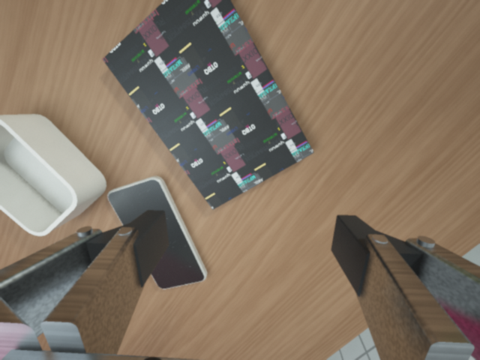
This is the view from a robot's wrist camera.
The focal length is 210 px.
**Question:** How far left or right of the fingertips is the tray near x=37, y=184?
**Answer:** That's 24.4 centimetres left.

